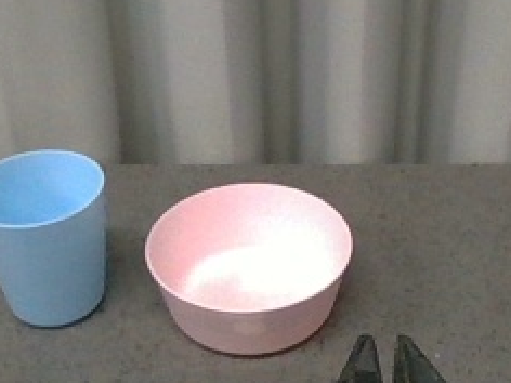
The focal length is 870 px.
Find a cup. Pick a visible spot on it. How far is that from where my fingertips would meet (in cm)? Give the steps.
Where the fingertips would meet: at (358, 357), depth ≈ 10.0 cm
Cup: at (61, 278), depth ≈ 48.3 cm
Forward = object depth − fingertip depth = 48.3 − 10.0 = 38.3 cm
Right of the fingertips ≈ -13.6 cm
Down from the fingertips ≈ 4.1 cm
Total distance = √(forward² + right² + down²) = √(38.3² + (-13.6)² + 4.1²) = 40.8 cm
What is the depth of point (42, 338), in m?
0.502
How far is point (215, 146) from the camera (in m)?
0.675
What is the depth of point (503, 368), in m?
0.476
